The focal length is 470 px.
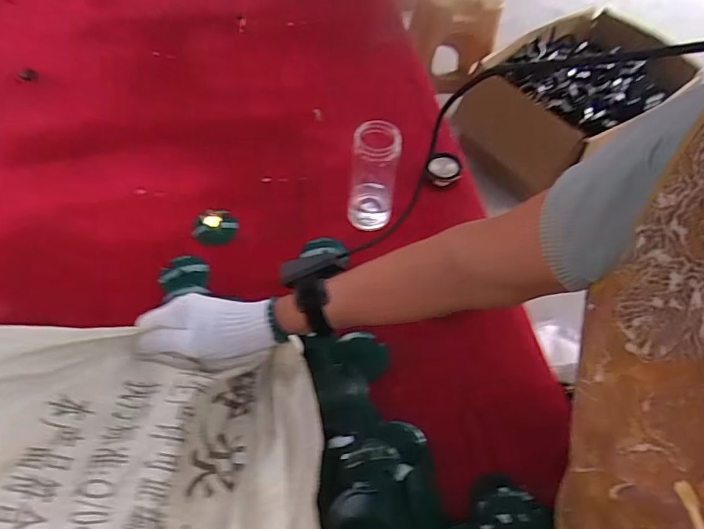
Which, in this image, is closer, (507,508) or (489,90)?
(507,508)

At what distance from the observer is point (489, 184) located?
161.2 centimetres

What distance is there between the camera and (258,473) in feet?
1.437

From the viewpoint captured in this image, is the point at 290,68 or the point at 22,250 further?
the point at 290,68

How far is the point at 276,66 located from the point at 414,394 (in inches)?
30.34

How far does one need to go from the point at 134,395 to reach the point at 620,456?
0.420m

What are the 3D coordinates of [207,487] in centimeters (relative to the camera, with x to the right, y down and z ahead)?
(-14.1, 21.7, 44.4)

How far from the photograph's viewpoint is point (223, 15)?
1135 millimetres

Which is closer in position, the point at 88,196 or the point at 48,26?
the point at 88,196

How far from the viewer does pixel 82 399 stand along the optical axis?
429 mm

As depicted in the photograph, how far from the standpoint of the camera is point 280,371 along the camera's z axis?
0.523 meters

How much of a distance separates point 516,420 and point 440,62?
2032 millimetres

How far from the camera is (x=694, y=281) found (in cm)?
25.0

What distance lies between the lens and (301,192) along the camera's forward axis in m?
0.874

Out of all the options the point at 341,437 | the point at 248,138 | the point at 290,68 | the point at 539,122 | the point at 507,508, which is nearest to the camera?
the point at 507,508

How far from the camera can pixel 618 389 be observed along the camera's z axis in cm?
30.4

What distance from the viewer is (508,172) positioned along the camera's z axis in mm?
1602

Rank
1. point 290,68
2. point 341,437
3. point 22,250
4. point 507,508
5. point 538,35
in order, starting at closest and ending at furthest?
point 507,508
point 341,437
point 22,250
point 290,68
point 538,35

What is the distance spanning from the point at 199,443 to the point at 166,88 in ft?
2.809

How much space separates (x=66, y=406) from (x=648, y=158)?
0.492 meters

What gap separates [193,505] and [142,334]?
176mm

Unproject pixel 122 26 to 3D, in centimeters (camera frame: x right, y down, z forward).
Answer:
(-51.3, -52.9, 104.5)

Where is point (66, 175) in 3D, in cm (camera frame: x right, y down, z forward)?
(-52.0, -16.1, 84.0)
